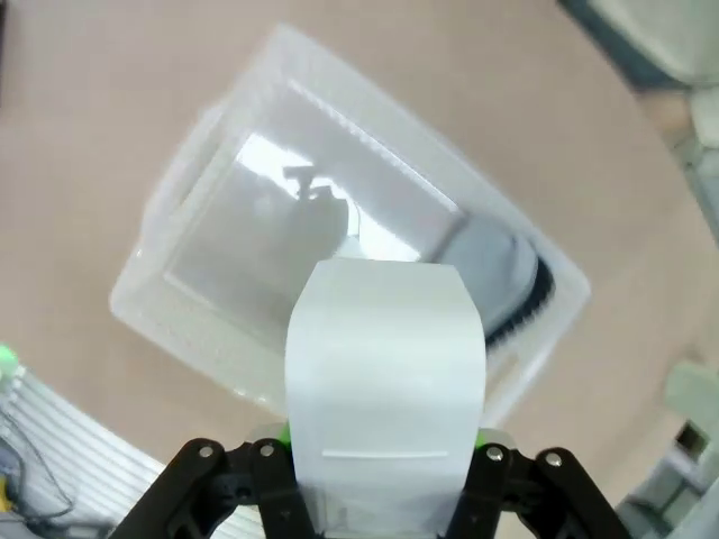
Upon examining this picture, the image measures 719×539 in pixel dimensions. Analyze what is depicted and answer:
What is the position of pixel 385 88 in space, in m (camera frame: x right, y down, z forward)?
(0.025, -0.145, 0.284)

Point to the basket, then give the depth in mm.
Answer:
(197,197), 299 mm

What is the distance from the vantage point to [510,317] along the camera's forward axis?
25.8 cm

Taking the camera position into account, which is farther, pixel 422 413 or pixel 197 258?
pixel 197 258

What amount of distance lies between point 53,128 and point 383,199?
299 millimetres

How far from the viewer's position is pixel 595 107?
0.29m

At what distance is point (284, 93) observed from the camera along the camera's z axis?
0.28 meters

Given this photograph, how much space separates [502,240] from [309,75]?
193 millimetres

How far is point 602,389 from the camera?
350 mm

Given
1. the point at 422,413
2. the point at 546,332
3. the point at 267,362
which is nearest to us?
the point at 422,413

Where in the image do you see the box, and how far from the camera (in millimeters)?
(388,381), 81 millimeters

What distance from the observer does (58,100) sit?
0.889 ft

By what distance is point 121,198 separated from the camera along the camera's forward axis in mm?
296

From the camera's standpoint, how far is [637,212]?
31.0 cm

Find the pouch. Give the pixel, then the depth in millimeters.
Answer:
[493, 264], 296 millimeters

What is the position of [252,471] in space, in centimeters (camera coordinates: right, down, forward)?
(-2.5, 4.7, 9.3)

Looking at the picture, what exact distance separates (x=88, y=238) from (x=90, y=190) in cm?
4.2

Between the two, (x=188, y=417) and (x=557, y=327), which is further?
(x=188, y=417)

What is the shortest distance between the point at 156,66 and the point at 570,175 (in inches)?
13.78

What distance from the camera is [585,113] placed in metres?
0.29
